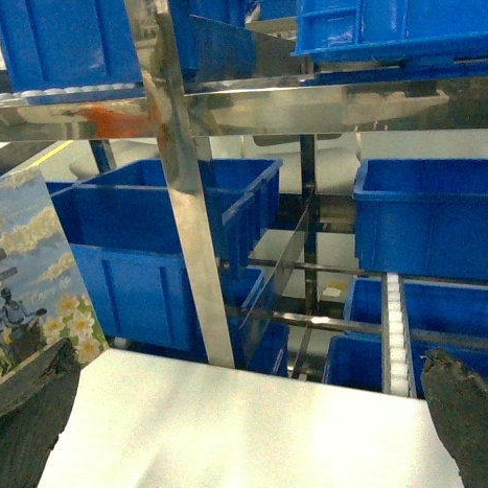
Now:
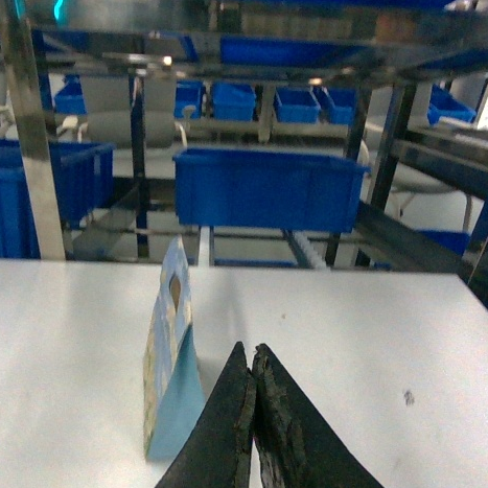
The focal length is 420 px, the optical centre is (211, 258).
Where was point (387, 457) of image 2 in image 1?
out of view
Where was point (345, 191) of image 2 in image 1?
out of view
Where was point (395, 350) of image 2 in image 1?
out of view
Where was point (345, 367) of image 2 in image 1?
out of view
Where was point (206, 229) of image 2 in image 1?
[394, 277]
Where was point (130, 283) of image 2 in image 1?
[309, 419]
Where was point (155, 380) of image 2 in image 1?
out of view
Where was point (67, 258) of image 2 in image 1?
[235, 362]
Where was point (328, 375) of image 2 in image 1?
out of view
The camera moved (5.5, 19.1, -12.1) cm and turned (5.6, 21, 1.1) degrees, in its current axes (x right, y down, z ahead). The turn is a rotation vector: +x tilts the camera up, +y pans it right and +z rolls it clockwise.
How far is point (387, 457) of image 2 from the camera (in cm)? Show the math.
Same point in image 1: out of view, so can't triangulate
Estimated depth ≈ 37.9 cm
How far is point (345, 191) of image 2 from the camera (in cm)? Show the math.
Same point in image 1: out of view, so can't triangulate
Estimated depth ≈ 99.5 cm
